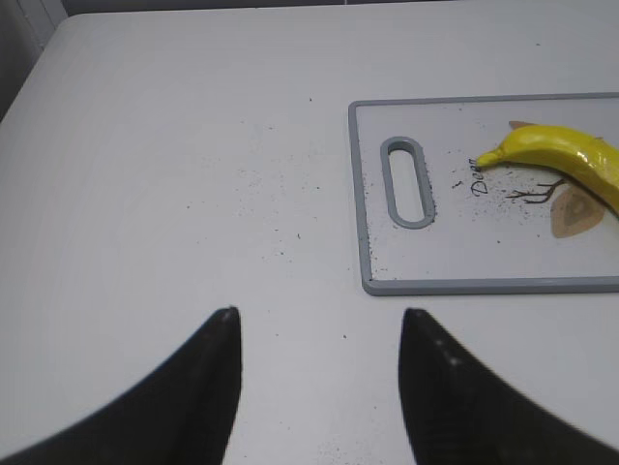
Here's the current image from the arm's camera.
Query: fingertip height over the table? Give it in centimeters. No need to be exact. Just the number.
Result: 21
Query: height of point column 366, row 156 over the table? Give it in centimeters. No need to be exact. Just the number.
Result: 0
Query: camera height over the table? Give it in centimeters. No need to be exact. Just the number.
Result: 33
